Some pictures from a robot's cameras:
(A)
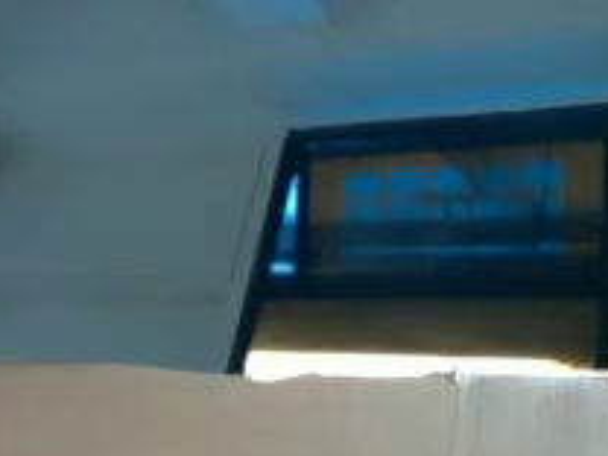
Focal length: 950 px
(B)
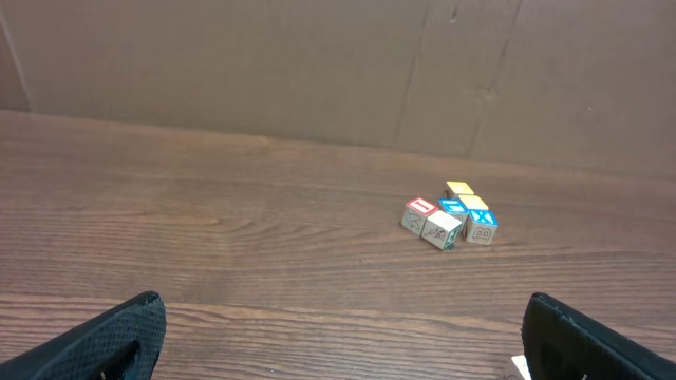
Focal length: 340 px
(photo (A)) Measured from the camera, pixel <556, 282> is 8.5ft away.
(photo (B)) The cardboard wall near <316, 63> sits 1.8ft from the camera.
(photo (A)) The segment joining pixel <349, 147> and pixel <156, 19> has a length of 2.3ft.
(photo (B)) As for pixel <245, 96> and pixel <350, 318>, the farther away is pixel <245, 96>.
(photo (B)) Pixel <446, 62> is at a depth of 1.8ft.
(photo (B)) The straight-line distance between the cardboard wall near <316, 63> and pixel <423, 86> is 0.6ft.
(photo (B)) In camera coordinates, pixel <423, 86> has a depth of 1.9ft.
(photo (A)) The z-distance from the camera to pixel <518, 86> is 9.0ft.
